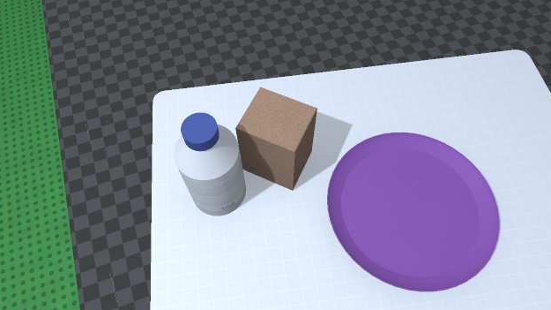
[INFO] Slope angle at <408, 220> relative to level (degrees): 0°
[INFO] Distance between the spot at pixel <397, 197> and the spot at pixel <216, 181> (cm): 19.7 cm
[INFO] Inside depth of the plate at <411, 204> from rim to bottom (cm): 0.9 cm
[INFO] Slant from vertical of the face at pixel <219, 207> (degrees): 0°
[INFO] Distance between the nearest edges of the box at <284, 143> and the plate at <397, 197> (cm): 3.2 cm
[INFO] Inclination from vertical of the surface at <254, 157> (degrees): 0°
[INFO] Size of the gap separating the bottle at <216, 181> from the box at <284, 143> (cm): 0.6 cm
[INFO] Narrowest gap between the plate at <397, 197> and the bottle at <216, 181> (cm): 8.6 cm
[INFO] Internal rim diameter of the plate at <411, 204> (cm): 17.0 cm
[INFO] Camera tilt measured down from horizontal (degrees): 62°
